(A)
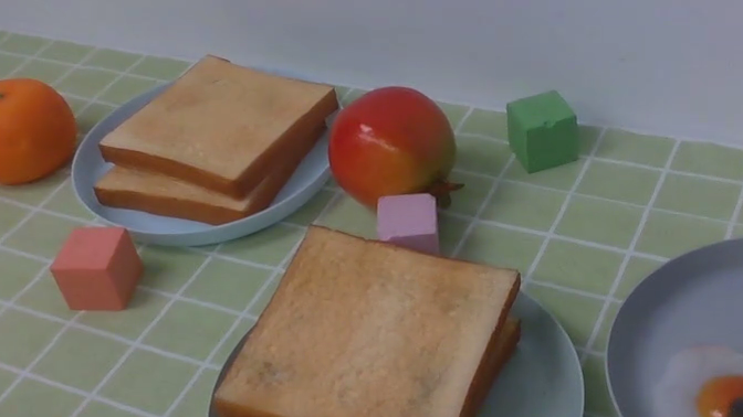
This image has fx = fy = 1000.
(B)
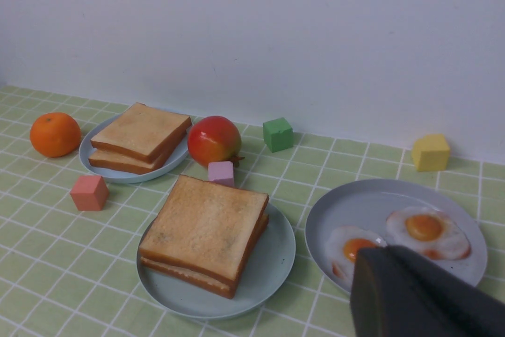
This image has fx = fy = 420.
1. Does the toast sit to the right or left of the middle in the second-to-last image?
left
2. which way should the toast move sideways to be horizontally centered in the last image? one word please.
right
